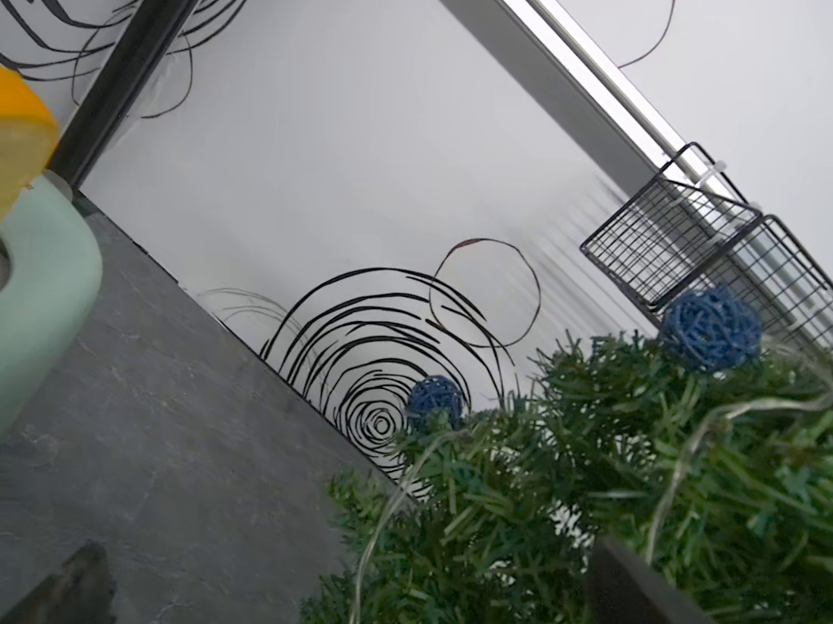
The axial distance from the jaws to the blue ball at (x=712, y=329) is 93 millimeters.
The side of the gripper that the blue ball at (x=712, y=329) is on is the right.
